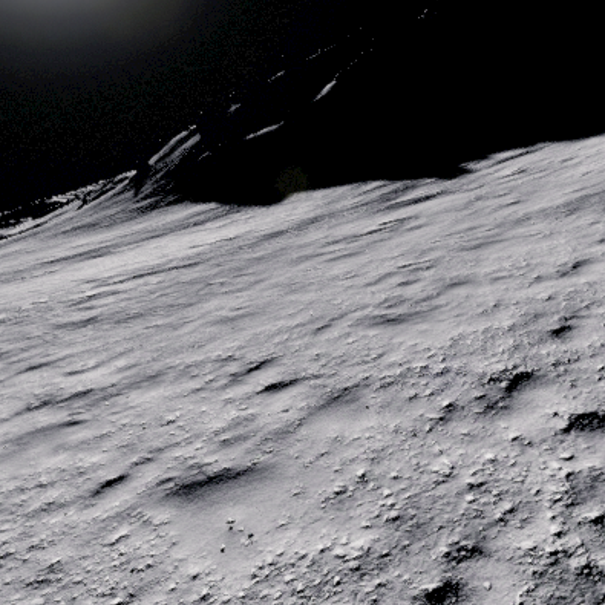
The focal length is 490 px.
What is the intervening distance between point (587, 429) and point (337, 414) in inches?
108

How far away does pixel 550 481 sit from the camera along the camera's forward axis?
4016 mm

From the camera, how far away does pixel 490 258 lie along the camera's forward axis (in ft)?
33.2

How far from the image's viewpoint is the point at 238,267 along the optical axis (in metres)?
16.6

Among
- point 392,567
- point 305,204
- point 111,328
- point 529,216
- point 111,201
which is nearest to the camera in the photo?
point 392,567

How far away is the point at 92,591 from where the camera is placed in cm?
455

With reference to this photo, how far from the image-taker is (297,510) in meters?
4.67

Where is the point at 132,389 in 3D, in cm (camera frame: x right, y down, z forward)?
(-280, 143, 878)

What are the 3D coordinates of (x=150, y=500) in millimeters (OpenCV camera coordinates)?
(-1554, 2053, 5557)

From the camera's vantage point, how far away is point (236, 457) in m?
5.82

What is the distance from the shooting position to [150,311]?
45.5 ft

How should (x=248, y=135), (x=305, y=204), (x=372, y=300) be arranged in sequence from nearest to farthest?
(x=372, y=300), (x=305, y=204), (x=248, y=135)

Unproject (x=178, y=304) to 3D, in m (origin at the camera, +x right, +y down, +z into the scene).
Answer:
(-3.29, -0.01, 13.87)

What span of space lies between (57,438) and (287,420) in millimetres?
3712

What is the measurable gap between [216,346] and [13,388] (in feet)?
14.3

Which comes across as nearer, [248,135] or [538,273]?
[538,273]

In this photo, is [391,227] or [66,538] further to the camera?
[391,227]

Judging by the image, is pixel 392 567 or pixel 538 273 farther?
pixel 538 273

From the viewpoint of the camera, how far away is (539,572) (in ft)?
10.9

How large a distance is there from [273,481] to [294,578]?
4.16 ft

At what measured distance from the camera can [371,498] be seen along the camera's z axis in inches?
178

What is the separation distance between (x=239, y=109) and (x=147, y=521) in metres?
67.5

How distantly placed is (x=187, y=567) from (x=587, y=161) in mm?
17809
